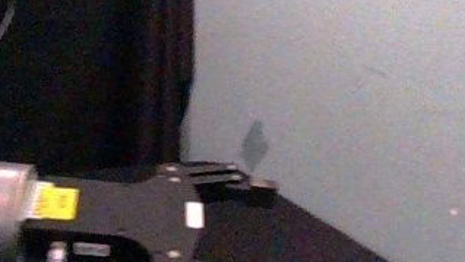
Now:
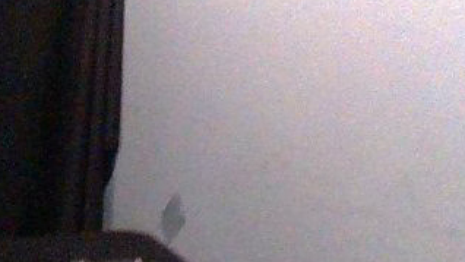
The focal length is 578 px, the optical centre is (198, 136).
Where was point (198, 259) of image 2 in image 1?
[285, 185]
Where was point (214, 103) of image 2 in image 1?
[297, 16]
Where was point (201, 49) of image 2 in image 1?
out of view
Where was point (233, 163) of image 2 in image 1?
[320, 79]
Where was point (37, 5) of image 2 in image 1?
out of view
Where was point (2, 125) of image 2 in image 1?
[74, 59]
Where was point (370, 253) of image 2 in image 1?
out of view
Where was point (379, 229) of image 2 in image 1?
out of view
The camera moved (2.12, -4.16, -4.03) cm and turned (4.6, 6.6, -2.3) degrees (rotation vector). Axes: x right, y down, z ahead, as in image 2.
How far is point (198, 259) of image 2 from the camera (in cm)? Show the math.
Match in image 1: (285, 185)
Lens distortion: small
With the camera's turn undone = (285, 185) rotated by (-4.6, -6.6, 2.3) degrees = (215, 234)
Shift in y = 234 - 259 = -25 px
Pixels from centre = 234 - 136 = 98 px
Depth = (focal length * move down - pixels from centre * move ahead) / shift = (578 * (-4.16) - 98 * (-4.03)) / (-25) = (-2404.48 - (-394.94)) / (-25) = -2009.54 / (-25) = 80.4 cm
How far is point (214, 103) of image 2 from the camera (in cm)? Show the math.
Match in image 1: (297, 16)
Lens distortion: small
With the camera's turn undone = (297, 16) rotated by (-4.6, -6.6, 2.3) degrees = (232, 68)
Shift in y = 68 - 103 = -35 px
Pixels from centre = 68 - 136 = -68 px
Depth = (focal length * move down - pixels from centre * move ahead) / shift = (578 * (-4.16) - (-68) * (-4.03)) / (-35) = (-2404.48 - 274.04) / (-35) = -2678.52 / (-35) = 76.5 cm
